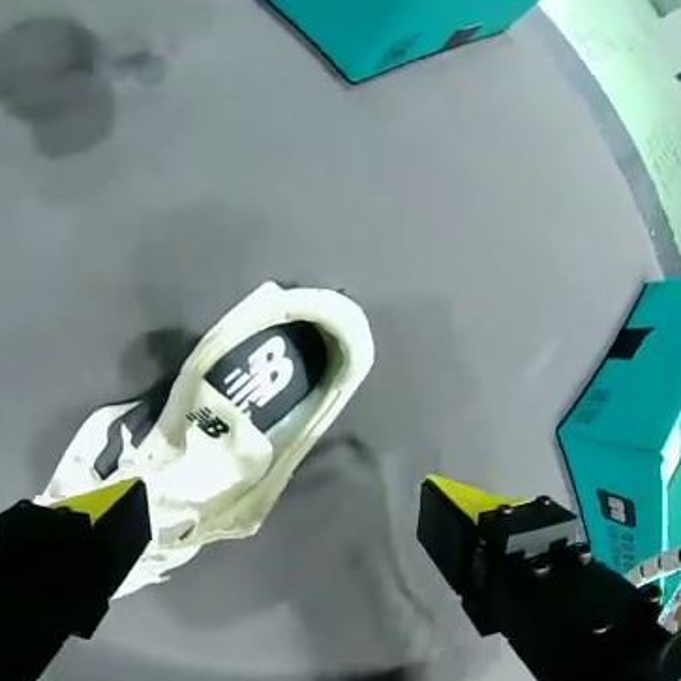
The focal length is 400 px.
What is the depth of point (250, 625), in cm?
29.0
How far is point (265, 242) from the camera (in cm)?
29.0
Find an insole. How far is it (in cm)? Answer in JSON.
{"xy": [257, 372], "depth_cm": 24.9}
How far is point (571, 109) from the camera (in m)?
0.362
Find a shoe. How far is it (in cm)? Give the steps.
Pixel: (222, 406)
Edges: (176, 375), (275, 505)
Size in the image = √((275 - 176)² + (505 - 375)²) = 163 px
Actual size ≈ 8.3 cm
Distance from the camera = focal length · actual size / size in the image = 400 · 8.3 / 163 = 20.4 cm
